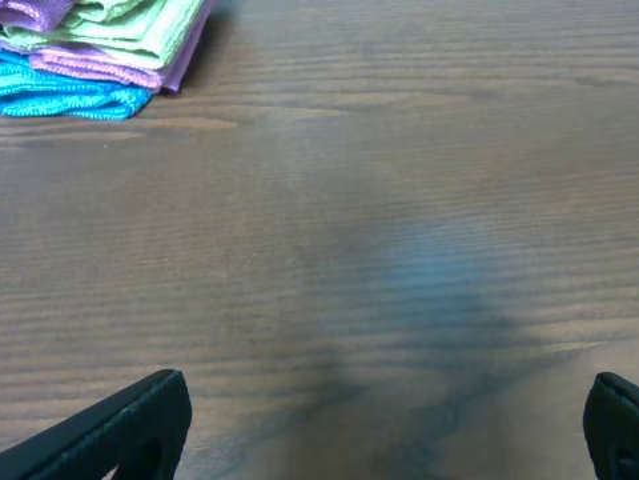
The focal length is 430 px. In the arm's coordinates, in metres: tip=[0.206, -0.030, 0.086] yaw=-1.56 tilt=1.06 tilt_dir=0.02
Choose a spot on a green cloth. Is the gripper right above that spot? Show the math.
Green cloth: at (139, 38)
Where the gripper would land: (381, 460)
Offset right in the image ≈ -0.148 m
Offset up in the image ≈ 0.218 m
Image right, in the arm's axes = (cos(yaw), sin(yaw)) = (cos(-1.56), sin(-1.56)) = (0.011, -1.000)
Image up, in the arm's axes = (-sin(yaw), cos(yaw)) = (1.000, 0.011)
Move = offset right · image right + offset up · image up = -0.148 · (0.011, -1.000) + 0.218 · (1.000, 0.011) = (0.216, 0.150) m
Target = tip + move = (0.206, -0.030) + (0.216, 0.150) = (0.422, 0.120) m
Distance to move = √(0.216² + 0.150²) = 0.263 m
Lined up (within 0.02 m)? 0.263 ≥ 0.02, so no
